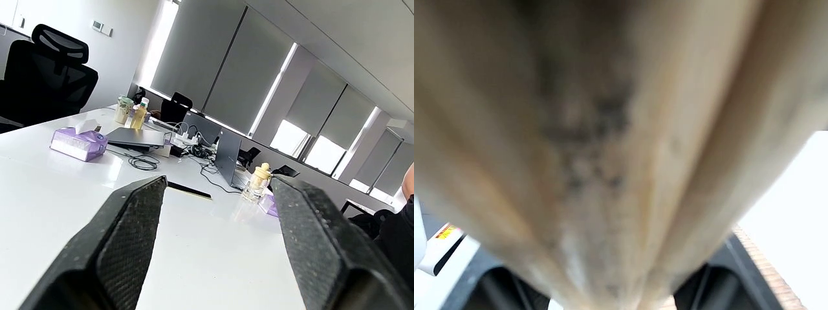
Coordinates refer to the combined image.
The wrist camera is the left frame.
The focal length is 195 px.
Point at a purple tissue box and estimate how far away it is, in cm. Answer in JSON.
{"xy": [77, 143], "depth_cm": 53.7}
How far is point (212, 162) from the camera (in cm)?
124.5
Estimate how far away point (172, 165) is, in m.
0.863
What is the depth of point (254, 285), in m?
0.400
